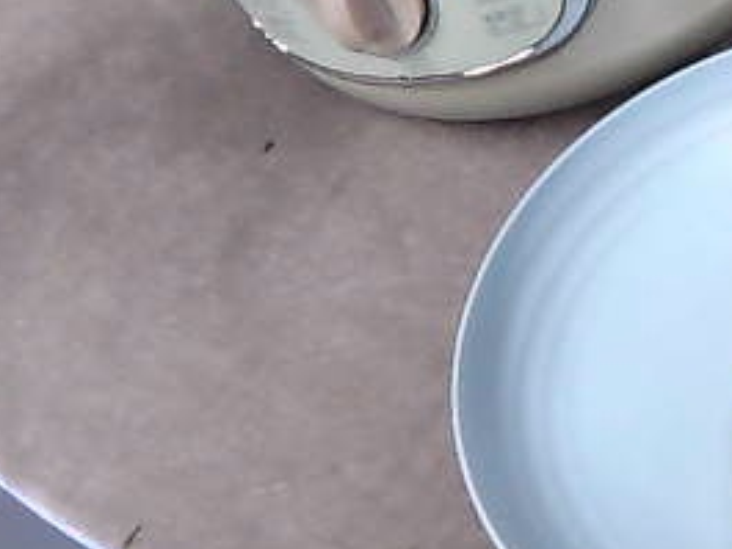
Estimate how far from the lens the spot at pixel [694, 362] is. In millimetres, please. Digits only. 340
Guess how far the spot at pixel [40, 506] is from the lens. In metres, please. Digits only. 0.431
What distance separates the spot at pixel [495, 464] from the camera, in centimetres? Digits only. 33.9
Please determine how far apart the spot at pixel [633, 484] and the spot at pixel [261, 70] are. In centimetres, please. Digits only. 25.3
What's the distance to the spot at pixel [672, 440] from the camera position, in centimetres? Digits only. 32.9
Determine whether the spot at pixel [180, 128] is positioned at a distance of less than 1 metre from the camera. Yes.
